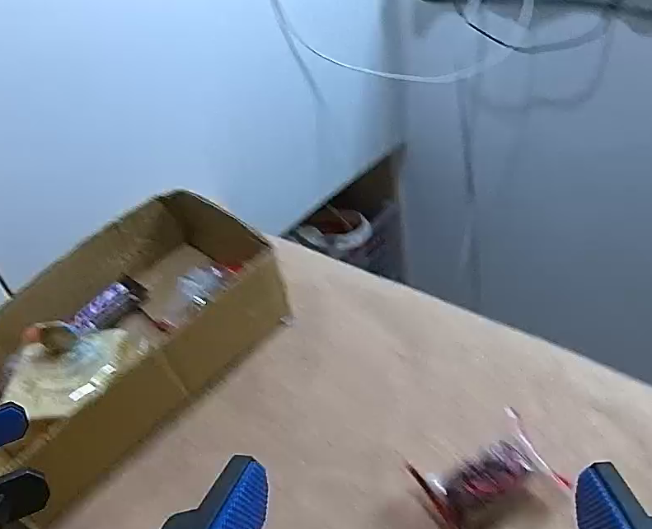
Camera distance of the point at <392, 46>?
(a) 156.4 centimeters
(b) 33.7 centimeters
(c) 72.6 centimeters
c
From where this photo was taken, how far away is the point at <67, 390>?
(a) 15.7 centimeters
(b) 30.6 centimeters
b
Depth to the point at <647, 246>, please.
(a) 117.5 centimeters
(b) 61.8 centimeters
b
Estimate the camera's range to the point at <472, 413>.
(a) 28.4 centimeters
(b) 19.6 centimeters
a
